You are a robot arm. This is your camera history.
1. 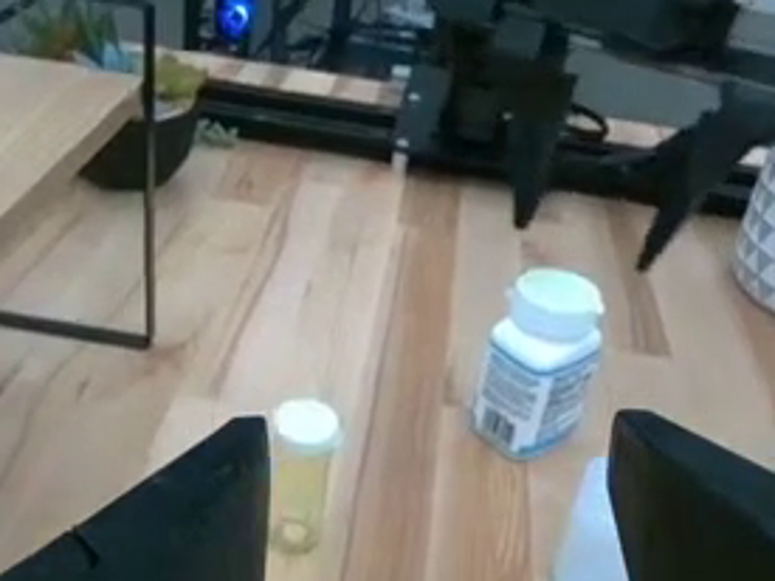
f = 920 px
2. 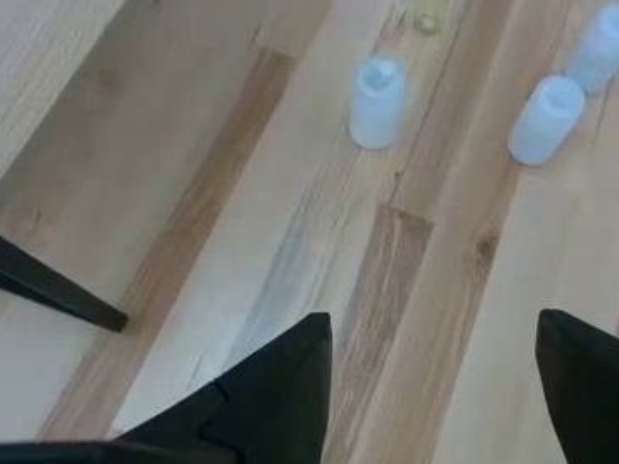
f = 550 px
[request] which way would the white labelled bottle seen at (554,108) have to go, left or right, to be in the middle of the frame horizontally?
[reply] Left.
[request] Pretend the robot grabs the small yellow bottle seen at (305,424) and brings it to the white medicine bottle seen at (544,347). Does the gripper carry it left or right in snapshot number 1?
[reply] Right.
